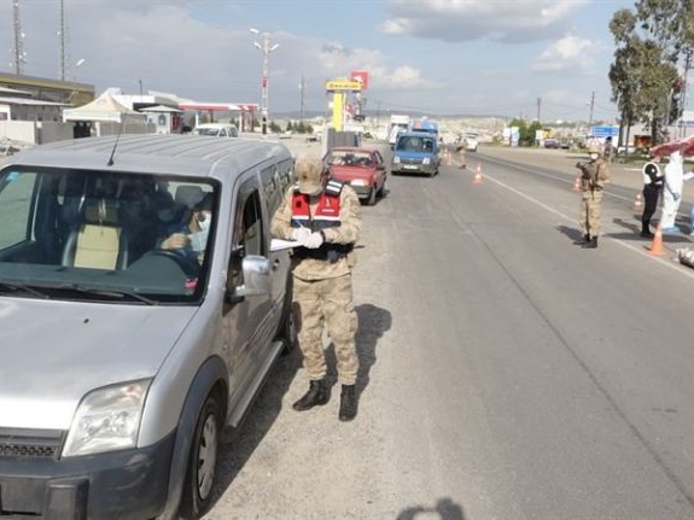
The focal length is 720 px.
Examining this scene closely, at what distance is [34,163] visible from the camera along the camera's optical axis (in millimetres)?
4188

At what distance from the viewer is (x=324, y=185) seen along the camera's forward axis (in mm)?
4760

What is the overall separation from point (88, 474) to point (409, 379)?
133 inches

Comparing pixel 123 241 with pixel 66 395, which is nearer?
pixel 66 395

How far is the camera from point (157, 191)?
412 cm

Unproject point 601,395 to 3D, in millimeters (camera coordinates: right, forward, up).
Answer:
(1971, 5533, -1046)

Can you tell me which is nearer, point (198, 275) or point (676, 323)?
point (198, 275)

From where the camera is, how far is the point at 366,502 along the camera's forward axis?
12.5ft

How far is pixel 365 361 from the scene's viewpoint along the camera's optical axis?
623cm

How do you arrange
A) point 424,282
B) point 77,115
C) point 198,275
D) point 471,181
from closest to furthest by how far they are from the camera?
point 198,275 → point 424,282 → point 471,181 → point 77,115

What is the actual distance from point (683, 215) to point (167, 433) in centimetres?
1994

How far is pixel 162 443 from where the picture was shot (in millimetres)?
2985

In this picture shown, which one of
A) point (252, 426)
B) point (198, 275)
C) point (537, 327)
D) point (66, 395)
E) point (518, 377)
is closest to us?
point (66, 395)

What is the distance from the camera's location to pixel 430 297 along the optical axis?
28.9 feet

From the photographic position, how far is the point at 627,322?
7779 mm

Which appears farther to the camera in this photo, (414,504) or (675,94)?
(675,94)

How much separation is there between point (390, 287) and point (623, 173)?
135ft

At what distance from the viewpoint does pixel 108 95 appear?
37577 mm

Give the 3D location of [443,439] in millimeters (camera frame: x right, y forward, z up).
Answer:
(626, 4642, -1165)

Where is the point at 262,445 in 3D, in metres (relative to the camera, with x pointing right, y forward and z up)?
(-0.52, 4.46, -1.15)

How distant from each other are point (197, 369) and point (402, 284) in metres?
6.42

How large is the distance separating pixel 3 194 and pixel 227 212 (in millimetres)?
1340

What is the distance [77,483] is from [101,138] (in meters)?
2.92
